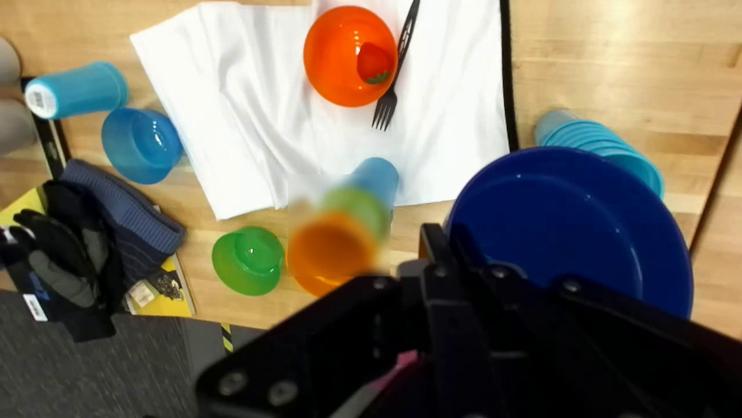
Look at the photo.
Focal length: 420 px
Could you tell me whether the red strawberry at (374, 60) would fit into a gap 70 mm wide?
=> Yes.
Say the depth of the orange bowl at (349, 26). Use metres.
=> Around 0.532 m.
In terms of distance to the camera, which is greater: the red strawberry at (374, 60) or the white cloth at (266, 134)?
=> The white cloth.
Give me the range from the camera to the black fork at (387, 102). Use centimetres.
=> Around 57.0 cm.
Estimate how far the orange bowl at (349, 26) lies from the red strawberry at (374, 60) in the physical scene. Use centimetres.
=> Around 5.5 cm.
